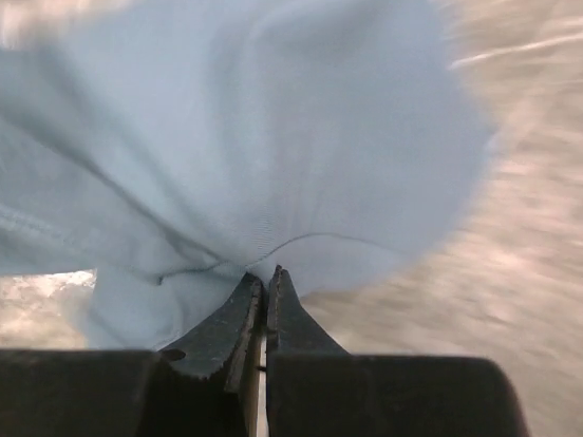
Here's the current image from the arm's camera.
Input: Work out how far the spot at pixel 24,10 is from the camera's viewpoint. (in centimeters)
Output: 21.1 cm
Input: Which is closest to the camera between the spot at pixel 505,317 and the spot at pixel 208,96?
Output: The spot at pixel 208,96
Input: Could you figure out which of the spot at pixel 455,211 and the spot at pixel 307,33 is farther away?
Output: The spot at pixel 455,211
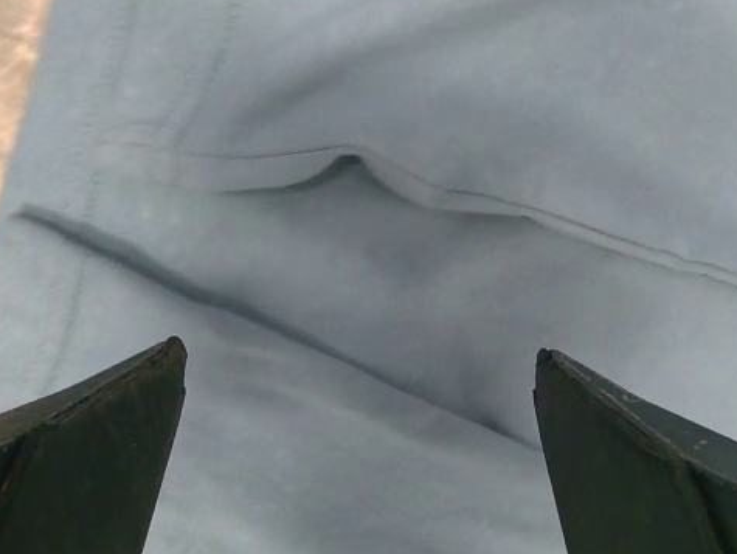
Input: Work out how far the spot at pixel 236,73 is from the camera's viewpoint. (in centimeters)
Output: 16.7 cm
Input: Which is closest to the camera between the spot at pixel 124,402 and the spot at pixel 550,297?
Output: The spot at pixel 124,402
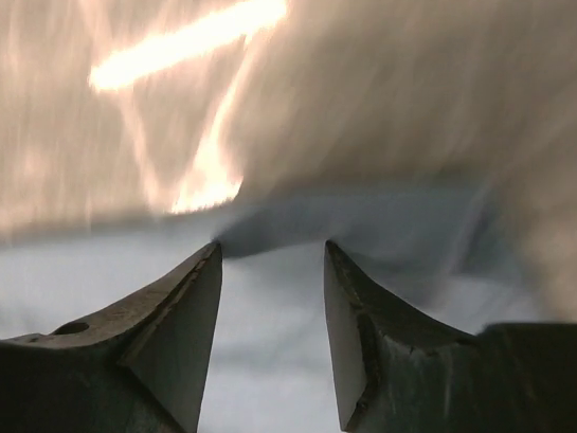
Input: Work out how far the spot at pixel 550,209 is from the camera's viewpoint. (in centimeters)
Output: 12.7 cm
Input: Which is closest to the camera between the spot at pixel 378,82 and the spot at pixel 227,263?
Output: The spot at pixel 378,82
